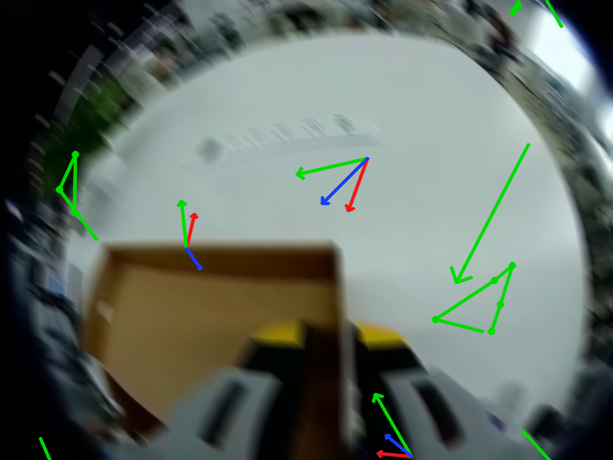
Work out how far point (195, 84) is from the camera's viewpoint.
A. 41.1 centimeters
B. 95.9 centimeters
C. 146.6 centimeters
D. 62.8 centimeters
A.
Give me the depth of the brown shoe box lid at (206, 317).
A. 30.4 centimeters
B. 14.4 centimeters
B.
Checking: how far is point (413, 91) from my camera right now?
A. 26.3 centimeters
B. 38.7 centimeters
A.
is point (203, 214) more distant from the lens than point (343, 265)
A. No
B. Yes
B.
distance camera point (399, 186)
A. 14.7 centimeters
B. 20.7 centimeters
B.
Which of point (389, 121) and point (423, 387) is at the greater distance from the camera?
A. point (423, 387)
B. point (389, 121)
B.
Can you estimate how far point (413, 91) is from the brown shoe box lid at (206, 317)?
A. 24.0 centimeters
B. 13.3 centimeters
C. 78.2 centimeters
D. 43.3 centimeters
D.
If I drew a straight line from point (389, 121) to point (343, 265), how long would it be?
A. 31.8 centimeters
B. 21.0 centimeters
B.
